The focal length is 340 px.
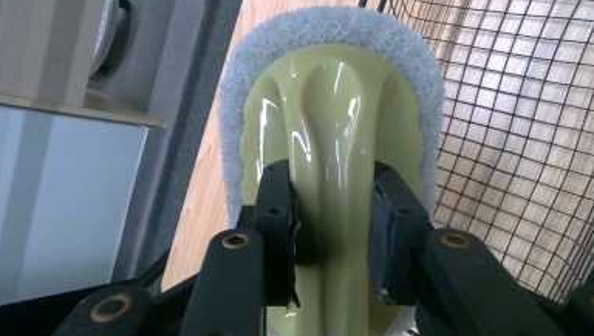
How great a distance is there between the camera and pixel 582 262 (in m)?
0.21

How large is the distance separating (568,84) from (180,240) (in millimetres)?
405

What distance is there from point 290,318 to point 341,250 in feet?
0.08

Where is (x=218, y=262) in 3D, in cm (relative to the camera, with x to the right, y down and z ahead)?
(-1.5, 1.8, 6.5)

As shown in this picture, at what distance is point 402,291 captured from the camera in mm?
81

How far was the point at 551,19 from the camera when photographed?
0.729 feet

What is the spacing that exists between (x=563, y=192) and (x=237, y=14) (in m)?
1.20

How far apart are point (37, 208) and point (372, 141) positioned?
4.381 ft

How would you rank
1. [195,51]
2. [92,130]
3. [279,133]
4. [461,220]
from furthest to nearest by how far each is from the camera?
[195,51] > [92,130] > [461,220] > [279,133]

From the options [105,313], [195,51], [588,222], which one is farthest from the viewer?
[195,51]

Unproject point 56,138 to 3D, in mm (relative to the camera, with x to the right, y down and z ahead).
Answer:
(-785, -96, 1078)

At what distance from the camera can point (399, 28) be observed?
10.8cm

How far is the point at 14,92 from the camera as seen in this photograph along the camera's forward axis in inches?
38.44

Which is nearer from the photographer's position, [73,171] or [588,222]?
[588,222]

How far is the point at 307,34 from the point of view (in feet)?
0.36

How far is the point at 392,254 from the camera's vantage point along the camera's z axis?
79 millimetres

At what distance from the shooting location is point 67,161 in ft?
3.68

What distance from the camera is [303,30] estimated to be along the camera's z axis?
0.364 ft

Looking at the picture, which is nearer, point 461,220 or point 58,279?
point 461,220

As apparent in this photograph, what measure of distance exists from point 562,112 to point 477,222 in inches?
3.51

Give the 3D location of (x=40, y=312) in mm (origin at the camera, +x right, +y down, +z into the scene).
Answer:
(-765, 430, 984)

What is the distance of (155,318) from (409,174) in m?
0.09

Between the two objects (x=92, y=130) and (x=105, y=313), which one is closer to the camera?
(x=105, y=313)
